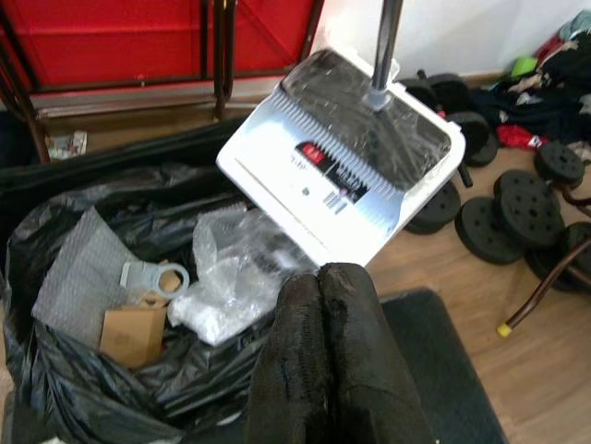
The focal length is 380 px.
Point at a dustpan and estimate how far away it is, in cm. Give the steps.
Position in the image: (339, 154)
Opposite edges: (294, 68), (427, 201)
Size in the image = sqrt((427 - 294)^2 + (201 - 68)^2) = 188 px
Actual size ≈ 25.6 cm
Depth = focal length * actual size / size in the image = 380 * 25.6 / 188 = 51.7 cm
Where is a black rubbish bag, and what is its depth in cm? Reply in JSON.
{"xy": [75, 395], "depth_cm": 48.4}
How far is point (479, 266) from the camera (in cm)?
102.7
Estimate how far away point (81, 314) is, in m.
0.542
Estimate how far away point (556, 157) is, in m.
1.243
